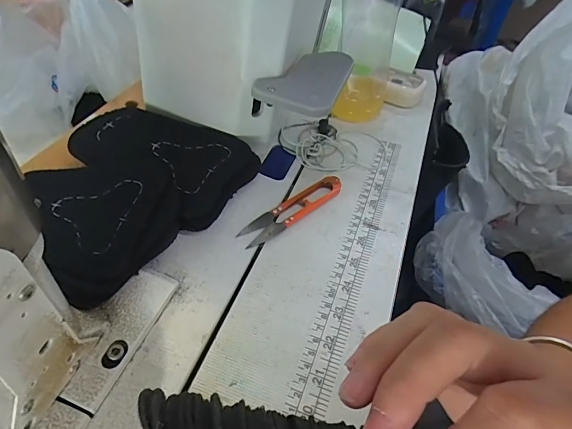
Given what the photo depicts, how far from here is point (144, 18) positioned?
32.3cm

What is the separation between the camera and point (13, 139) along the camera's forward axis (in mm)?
405

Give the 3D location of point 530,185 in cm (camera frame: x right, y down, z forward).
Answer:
(38.2, -4.5, 59.5)

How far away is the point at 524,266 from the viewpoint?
2.148ft

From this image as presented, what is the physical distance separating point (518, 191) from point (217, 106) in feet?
1.749

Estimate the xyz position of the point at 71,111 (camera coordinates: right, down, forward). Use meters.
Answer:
(-0.241, -0.115, 0.429)

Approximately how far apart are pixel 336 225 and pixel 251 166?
0.099 m

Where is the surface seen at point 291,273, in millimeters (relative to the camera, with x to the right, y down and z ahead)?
(4, 49, 312)

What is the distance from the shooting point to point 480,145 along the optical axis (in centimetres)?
66.4

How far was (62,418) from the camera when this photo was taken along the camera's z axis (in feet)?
0.715

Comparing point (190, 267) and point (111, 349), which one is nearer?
point (111, 349)

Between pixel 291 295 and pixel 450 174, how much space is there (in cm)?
33.4

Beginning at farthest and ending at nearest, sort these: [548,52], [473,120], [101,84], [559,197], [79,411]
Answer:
[473,120] → [559,197] → [548,52] → [101,84] → [79,411]

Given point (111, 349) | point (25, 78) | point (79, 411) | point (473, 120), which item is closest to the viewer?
point (79, 411)

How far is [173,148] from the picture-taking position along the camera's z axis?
0.345 m

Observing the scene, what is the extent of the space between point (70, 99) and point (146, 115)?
4.71 inches

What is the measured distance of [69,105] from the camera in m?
0.426

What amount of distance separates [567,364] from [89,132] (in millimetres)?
403

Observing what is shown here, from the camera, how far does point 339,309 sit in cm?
29.4

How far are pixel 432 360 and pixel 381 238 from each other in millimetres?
226

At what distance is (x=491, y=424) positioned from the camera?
0.373ft

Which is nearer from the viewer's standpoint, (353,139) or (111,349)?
(111,349)

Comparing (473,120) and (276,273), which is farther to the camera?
(473,120)
